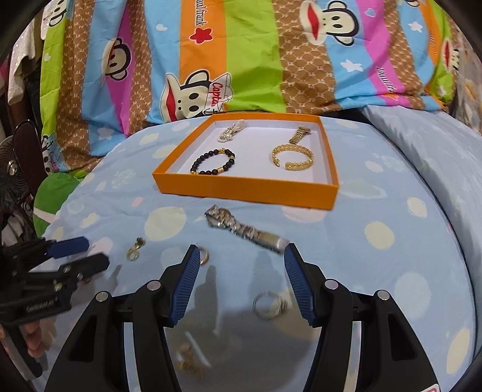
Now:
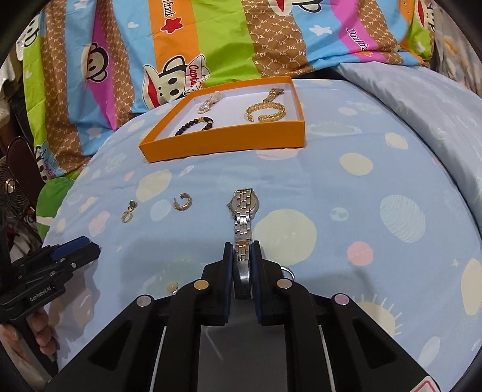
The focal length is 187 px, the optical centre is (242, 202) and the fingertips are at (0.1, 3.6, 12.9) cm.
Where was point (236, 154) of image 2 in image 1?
[261, 207]
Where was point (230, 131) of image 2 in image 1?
[257, 182]
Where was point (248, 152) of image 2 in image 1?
[273, 207]
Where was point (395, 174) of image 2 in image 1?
[413, 248]
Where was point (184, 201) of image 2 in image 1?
[200, 255]
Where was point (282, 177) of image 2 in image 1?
[308, 245]
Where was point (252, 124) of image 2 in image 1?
[282, 180]
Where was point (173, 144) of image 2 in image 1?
[191, 182]
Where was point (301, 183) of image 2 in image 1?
[326, 255]
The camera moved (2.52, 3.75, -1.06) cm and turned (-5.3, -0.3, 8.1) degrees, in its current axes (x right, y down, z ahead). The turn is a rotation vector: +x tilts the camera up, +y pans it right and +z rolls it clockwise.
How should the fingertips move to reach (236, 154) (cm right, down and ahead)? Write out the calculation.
In image 1: (261, 207)
Lens distortion: small
Without the rotation = (261, 207) rotated by (5.3, 0.3, -8.1) degrees = (261, 187)
Shift in y = 187 − 154 = 33 px
Pixels from centre = 187 − 202 = -15 px
Depth = (focal length × move down − pixels from centre × move ahead) ÷ shift = (187 × 3.75 − (-15) × (-1.06)) ÷ 33 = (701.25 − 15.9) ÷ 33 = 685.35 ÷ 33 = 20.8 cm
Right of the camera ≈ -0.6 cm
Down from the camera ≈ -5.5 cm
From the fingertips = (right, down, depth) − fingertips = (-0.6, -5.5, 20.8) − (0.1, 3.6, 12.9) = (-0.7, -9.1, 7.9) cm
Between the fingers? no
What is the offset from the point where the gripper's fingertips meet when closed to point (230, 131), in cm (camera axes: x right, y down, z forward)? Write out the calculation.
In image 1: (257, 182)
Lens distortion: too large to triangulate
Depth by eye ≈ 18.7 cm
Right of the camera ≈ -1.2 cm
Down from the camera ≈ -7.6 cm
From the fingertips = (right, down, depth) − fingertips = (-1.2, -7.6, 18.7) − (0.1, 3.6, 12.9) = (-1.3, -11.2, 5.8) cm
Between the fingers? no
